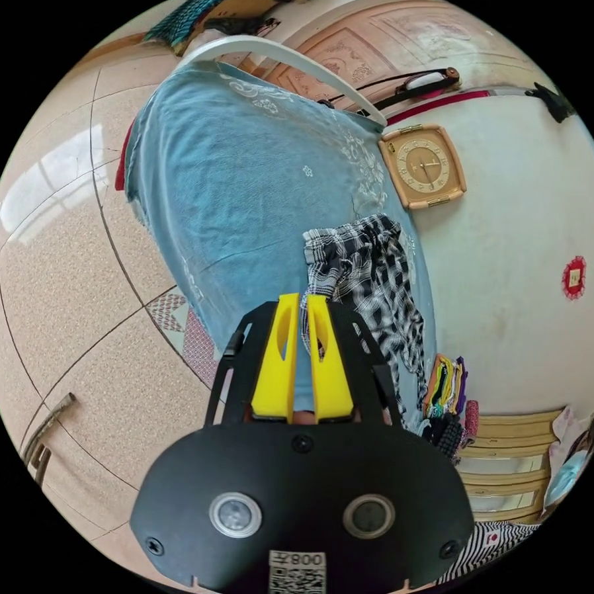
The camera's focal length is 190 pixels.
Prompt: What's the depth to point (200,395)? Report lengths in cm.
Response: Around 72.6 cm.

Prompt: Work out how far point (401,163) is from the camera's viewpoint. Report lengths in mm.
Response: Around 658 mm.

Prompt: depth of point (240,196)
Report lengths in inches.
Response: Around 9.9 in.

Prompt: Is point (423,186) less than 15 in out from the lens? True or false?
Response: False.

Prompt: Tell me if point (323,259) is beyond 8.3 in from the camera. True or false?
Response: True.

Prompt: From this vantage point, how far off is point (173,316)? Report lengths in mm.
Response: Around 691 mm.

